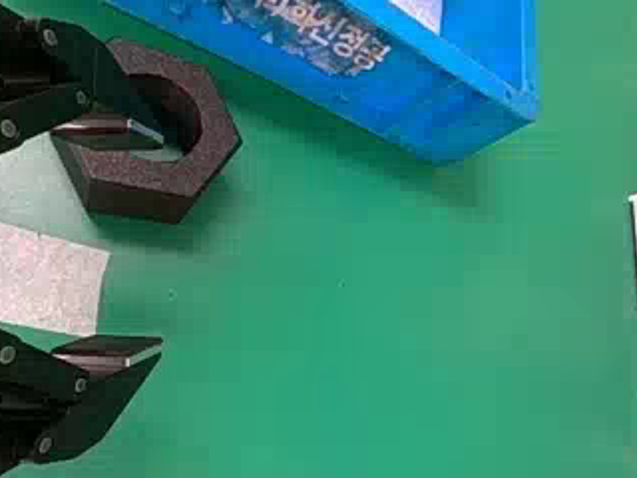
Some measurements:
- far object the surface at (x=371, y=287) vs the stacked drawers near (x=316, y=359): not in the image
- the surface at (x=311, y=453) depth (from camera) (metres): 0.282
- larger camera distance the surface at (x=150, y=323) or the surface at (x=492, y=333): surface at (x=492, y=333)
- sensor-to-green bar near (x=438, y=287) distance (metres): not in the image
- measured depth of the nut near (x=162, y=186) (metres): 0.226
